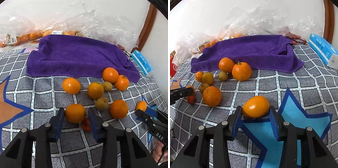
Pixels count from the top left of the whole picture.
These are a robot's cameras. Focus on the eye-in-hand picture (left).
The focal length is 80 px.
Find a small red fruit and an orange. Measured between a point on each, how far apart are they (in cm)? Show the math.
Small red fruit: pixel (86, 125), depth ~ 11.4 cm
Orange: pixel (75, 113), depth ~ 10.9 cm
Difference in the image plane ~ 2.7 cm
Depth difference = 11.4 - 10.9 = 0.5 cm
Distance = sqrt(difference in the image plane**2 + depth difference**2) = sqrt(2.7**2 + 0.5**2) = 2.7 cm
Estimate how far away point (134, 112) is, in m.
0.162
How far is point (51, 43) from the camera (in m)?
0.238
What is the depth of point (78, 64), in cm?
16.7
